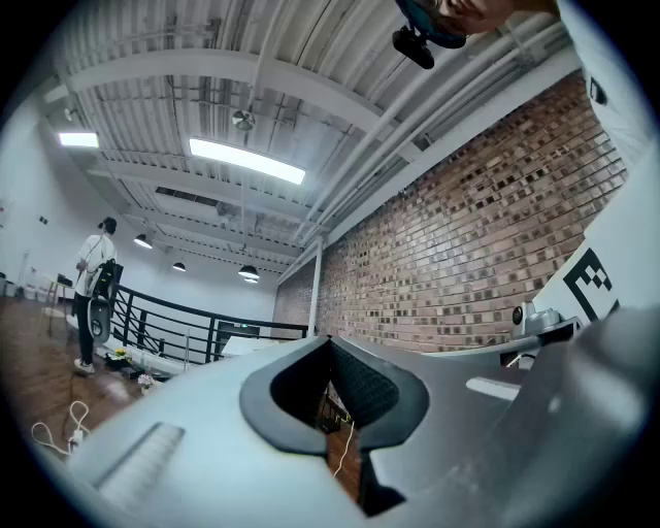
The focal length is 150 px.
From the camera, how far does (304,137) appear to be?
1494mm

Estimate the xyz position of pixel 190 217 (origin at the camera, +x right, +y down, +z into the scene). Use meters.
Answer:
(-3.515, -1.102, 3.068)

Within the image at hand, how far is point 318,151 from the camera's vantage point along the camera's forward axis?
166.4cm

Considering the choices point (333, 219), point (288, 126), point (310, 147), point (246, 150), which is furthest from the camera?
point (333, 219)

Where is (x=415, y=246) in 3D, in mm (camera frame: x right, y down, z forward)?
(681, -110, 1153)

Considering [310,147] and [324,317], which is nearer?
[310,147]

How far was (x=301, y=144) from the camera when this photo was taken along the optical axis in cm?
158.6

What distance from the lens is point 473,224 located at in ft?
2.474

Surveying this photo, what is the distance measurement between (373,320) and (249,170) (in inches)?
99.77

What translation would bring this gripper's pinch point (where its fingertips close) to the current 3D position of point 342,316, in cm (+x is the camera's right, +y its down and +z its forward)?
(15.0, 62.4, 172.3)

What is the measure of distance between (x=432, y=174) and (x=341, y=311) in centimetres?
174.2

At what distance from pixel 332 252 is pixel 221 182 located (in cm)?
218.0

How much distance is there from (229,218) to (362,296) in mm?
2783

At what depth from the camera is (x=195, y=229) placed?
10.527ft

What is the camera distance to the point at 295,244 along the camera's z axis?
169.85 inches

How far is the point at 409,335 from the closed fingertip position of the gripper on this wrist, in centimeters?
117.0

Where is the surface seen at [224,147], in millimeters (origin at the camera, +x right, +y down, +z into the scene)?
(-918, -982, 1021)

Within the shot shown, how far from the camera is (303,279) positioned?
371.9 cm

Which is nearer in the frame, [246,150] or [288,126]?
[246,150]

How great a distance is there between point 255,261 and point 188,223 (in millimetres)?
2779

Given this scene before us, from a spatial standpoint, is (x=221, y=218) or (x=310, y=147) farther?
(x=221, y=218)

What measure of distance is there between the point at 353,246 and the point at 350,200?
92.3 cm

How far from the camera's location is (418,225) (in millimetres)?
1157

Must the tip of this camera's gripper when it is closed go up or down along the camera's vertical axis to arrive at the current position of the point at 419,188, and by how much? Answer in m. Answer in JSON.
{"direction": "up", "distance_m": 0.696}

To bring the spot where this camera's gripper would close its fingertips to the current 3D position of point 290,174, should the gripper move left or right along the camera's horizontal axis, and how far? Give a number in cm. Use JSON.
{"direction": "left", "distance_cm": 38.3}

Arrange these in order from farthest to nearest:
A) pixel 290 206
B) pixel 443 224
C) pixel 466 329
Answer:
pixel 290 206
pixel 443 224
pixel 466 329

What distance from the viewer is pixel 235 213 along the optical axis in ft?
9.066
